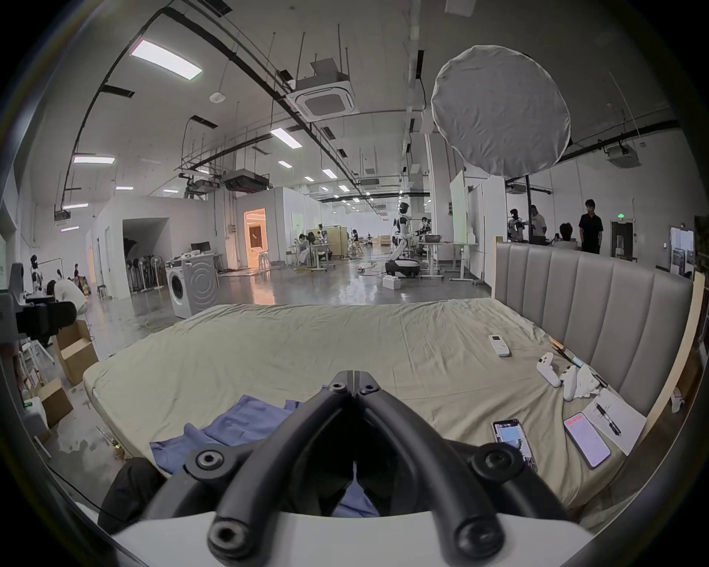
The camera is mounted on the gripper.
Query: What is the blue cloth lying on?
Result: A bed with a pale green sheet
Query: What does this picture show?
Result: It shows a robot-style gripper over a bed with a blue cloth and some phones on it, inside a big workshop-like room with people in the background.
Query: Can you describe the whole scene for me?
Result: A bed with a pale green sheet and a padded grey headboard stands in a large, open indoor space, with a crumpled blue cloth, phones and a few other small items lying on it. A front-loading washing machine stands beyond the bed, and people and equipment can be seen further back. A dark gripper reaches in from the bottom of the view, and a big round grey panel is up near the ceiling.
Query: What's the distance from my viewpoint to the remote at x=499, y=346? Round it.
Result: 24 inches
Query: Give me the difference in range between the spot at x=313, y=267 and the spot at x=234, y=411, the first being farther. Round it.
Result: 230 inches
